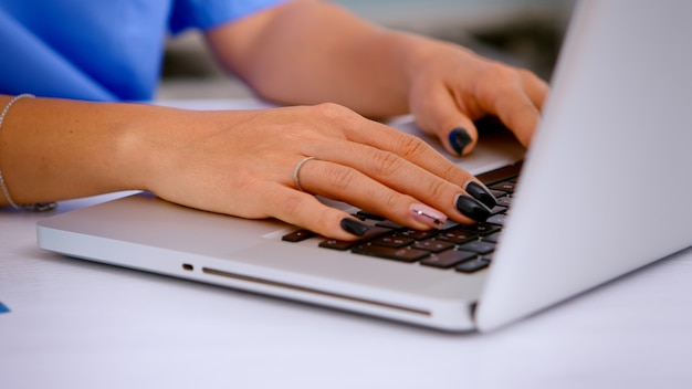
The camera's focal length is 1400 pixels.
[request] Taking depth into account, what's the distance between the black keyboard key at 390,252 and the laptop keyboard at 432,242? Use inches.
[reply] About 1.1 in, straight-line.
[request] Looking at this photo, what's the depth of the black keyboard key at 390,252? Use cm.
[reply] Somewhere near 70.6 cm.
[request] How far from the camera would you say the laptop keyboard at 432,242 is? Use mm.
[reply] Maybe 722 mm.
